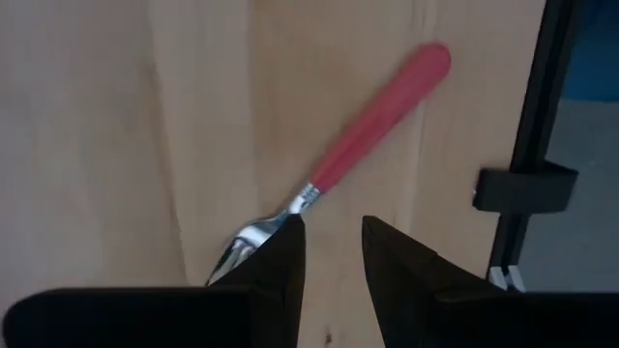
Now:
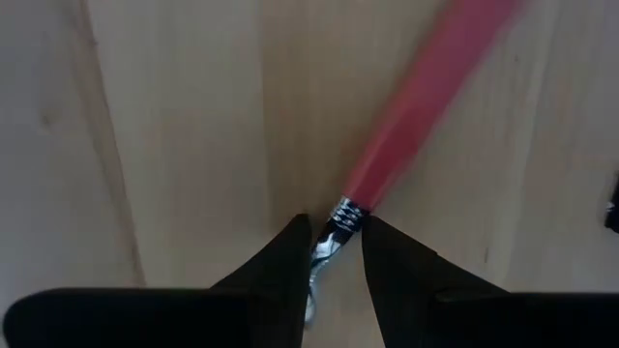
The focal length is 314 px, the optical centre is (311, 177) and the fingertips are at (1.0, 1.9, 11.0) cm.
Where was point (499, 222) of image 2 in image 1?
[403, 202]
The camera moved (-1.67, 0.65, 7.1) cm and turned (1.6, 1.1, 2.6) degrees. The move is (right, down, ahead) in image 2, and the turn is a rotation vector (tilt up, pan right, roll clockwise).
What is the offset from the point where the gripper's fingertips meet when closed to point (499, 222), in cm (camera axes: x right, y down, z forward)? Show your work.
Same point in image 1: (403, 202)
Lens distortion: small
Without the rotation = (403, 202) rotated by (-1.6, -1.1, -2.6) degrees = (398, 207)
Disparity in x = 398 - 499 = -101 px
Pixels from centre = 398 - 311 = 87 px
Depth = (focal length * move right - pixels from centre * move ahead) / disparity = (314 * (-1.67) - 87 * 7.1) / (-101) = (-524.38 - 617.7) / (-101) = -1142.08 / (-101) = 11.3 cm
Right of the camera = (x - centre x) * depth / focal length = (499 - 311) * 11.3 / 314 = 6.8 cm
Down from the camera = (y - centre y) * depth / focal length = (222 - 177) * 11.3 / 314 = 1.6 cm
From the fingertips = (right, down, depth) - fingertips = (6.8, 1.6, 11.3) - (1.0, 1.9, 11.0) = (5.8, -0.3, 0.3) cm
Between the fingers? no
